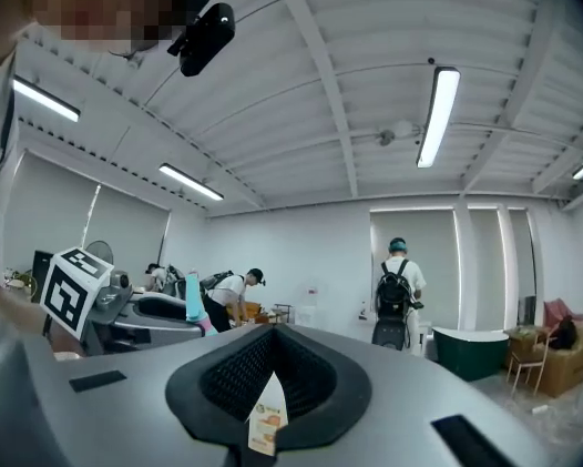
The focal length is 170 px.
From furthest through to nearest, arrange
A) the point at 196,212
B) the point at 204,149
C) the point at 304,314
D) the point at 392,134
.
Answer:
1. the point at 196,212
2. the point at 304,314
3. the point at 204,149
4. the point at 392,134

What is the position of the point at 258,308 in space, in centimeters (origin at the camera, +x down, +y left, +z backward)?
(135.3, 57.6, -280.6)

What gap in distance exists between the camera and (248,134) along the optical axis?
174.8cm

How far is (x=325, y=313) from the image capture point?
8.285ft

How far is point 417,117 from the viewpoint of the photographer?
4.146ft

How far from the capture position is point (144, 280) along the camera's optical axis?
9.034 ft

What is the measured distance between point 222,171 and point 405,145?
2481 mm

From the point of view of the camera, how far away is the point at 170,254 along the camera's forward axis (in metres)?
3.226

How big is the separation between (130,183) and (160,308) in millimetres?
3828

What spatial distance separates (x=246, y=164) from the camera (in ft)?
7.584

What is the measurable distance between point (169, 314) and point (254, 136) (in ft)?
6.684

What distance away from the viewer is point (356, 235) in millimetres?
2688

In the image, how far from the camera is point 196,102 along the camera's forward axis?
1265mm

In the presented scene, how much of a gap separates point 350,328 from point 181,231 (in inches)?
157.57

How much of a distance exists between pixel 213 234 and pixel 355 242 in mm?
3216

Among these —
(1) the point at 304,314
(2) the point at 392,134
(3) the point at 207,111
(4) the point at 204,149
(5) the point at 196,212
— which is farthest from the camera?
(5) the point at 196,212

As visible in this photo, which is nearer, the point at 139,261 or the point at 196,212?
the point at 139,261

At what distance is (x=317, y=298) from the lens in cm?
242.5

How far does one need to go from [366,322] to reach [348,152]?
6.665 ft

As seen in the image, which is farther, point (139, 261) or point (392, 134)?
point (139, 261)

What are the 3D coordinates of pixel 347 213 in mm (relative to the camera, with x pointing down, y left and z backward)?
(-346, -967, -2835)

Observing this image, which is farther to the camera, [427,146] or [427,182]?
[427,182]

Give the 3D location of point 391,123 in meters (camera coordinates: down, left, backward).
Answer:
(-1.124, -1.038, -1.428)
